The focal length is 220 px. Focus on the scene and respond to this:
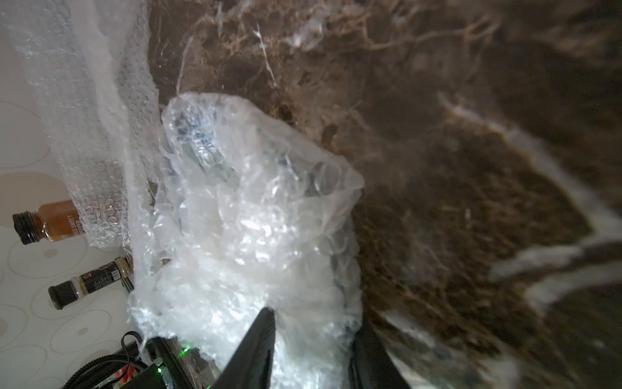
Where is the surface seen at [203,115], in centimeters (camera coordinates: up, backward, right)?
(3.0, -9.2, -4.5)

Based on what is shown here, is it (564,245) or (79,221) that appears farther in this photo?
(79,221)

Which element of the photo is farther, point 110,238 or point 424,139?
point 110,238

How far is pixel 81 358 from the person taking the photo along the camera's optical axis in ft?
1.792

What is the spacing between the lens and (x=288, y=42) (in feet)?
0.280

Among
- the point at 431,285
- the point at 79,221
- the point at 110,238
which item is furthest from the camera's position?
the point at 79,221

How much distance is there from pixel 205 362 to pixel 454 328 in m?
0.295

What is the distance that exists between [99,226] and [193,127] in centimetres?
28.4

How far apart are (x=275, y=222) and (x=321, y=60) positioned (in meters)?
0.057

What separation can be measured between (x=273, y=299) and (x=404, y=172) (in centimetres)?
6.3

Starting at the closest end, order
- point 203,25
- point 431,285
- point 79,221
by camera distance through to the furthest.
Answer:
point 431,285 → point 203,25 → point 79,221

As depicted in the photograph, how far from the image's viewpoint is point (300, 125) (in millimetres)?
91

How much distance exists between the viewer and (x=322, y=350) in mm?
79

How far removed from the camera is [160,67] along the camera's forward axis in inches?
6.18

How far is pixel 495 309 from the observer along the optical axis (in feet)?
0.205

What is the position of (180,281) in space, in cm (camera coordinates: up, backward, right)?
(-4.4, -11.6, -6.9)

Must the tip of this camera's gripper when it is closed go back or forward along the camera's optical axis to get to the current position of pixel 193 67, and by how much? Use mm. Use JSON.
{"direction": "forward", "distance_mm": 35}

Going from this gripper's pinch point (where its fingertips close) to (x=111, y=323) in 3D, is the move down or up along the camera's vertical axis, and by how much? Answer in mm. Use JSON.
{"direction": "down", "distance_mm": 273}

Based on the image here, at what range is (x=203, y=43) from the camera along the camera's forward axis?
11.9cm

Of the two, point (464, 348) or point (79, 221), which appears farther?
point (79, 221)

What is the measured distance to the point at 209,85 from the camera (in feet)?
0.409

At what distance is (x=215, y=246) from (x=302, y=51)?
0.086 meters

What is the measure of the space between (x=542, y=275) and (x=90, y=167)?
411 mm

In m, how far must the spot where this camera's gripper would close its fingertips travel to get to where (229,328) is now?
0.040

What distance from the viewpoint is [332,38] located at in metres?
0.074

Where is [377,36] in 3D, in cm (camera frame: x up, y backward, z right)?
(4.4, -6.5, 2.1)

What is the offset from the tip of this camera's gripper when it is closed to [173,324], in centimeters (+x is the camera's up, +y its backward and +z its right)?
(-1.9, -2.7, -7.7)
